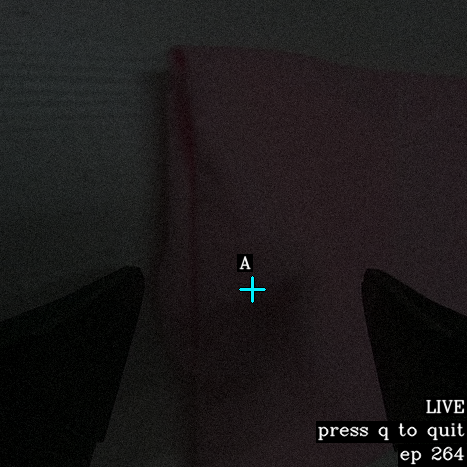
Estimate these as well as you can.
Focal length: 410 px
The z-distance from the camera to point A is 0.18m.
